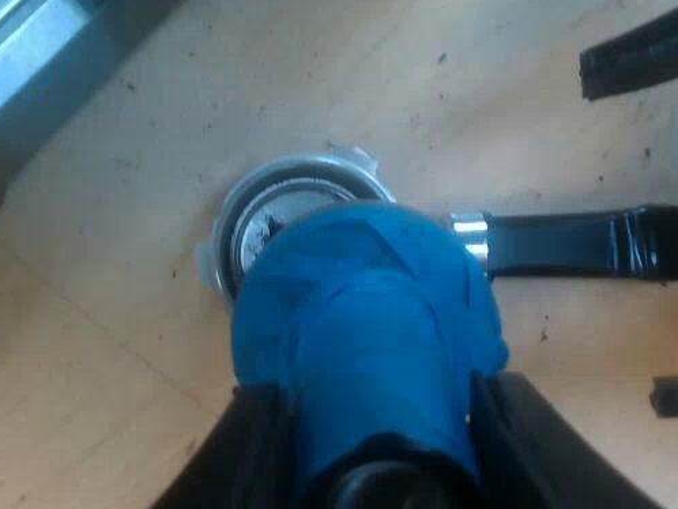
Judging by eye, the wooden desk at x=441, y=33 is 30 cm from the camera.
Of the blue tamper at x=366, y=319 and the spot at x=46, y=355, the one in front from the camera's view is the blue tamper at x=366, y=319.
The camera sees the spot at x=275, y=21 at a depth of 29 cm.
Out of the spot at x=289, y=374 and the spot at x=448, y=244, closest to the camera is the spot at x=289, y=374.
From the camera's viewpoint, the closer of the spot at x=307, y=504 and the spot at x=90, y=366 is the spot at x=307, y=504.
